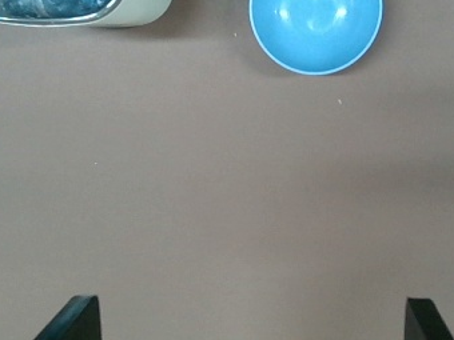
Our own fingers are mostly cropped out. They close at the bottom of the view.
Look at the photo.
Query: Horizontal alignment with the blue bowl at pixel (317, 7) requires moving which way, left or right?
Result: Right.
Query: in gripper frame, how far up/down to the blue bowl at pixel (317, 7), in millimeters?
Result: 163 millimeters up.
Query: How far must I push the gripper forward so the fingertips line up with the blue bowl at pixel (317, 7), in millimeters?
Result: ~406 millimeters.
